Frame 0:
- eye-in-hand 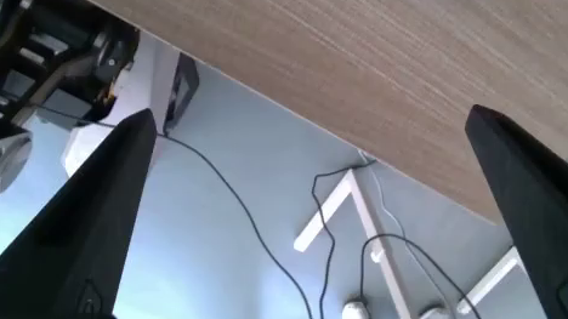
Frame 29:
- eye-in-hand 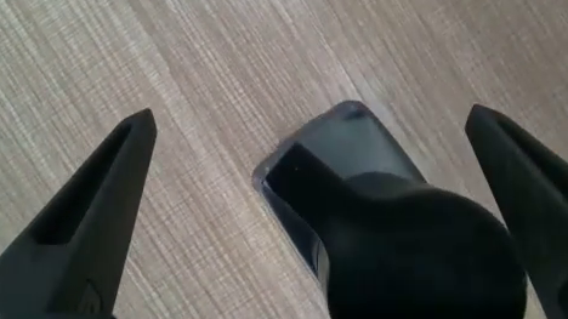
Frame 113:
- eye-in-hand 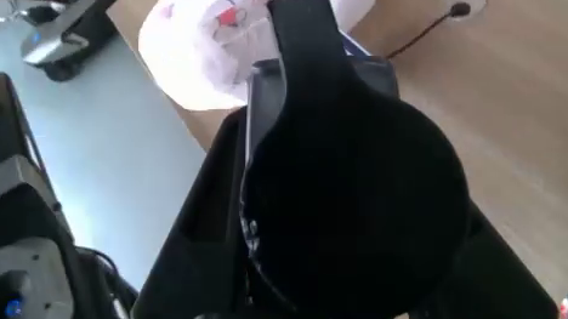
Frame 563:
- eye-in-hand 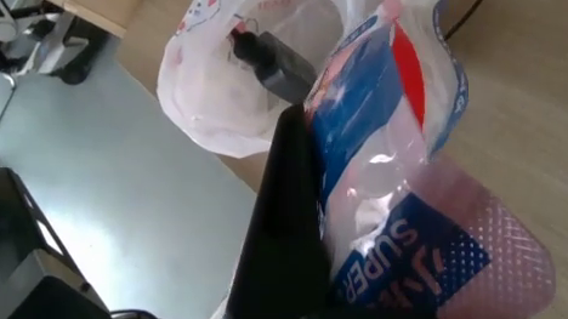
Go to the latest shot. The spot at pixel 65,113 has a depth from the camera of 2298mm.
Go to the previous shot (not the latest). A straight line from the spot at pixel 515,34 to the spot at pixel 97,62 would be 2040mm long.
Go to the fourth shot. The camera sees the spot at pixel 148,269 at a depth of 1699mm.
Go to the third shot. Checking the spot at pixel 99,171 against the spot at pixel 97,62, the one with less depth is the spot at pixel 99,171.
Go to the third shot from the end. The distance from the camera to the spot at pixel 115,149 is 101mm.
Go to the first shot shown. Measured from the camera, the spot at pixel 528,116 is 347mm away.
